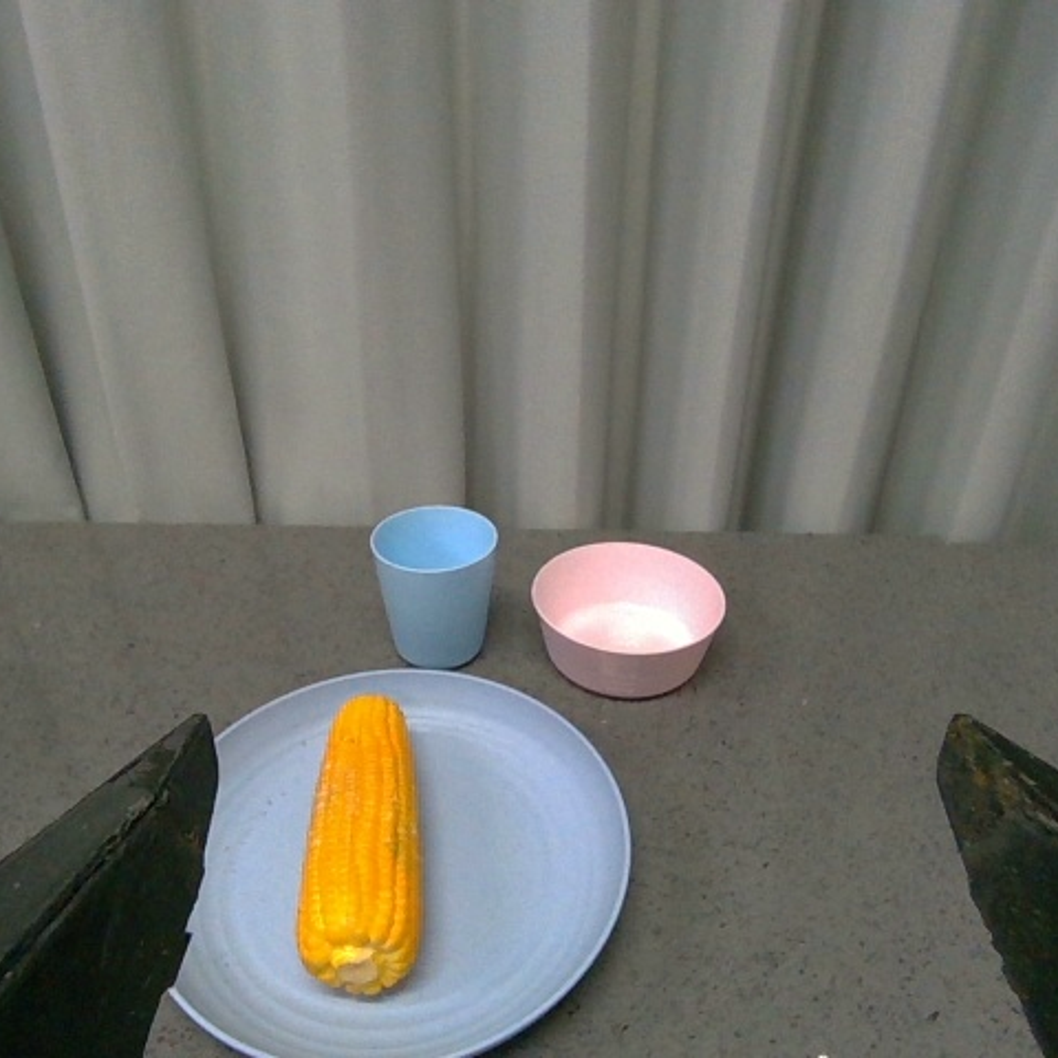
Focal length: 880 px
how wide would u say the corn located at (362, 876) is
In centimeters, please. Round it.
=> about 5 cm
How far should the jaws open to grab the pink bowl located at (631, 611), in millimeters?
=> about 113 mm
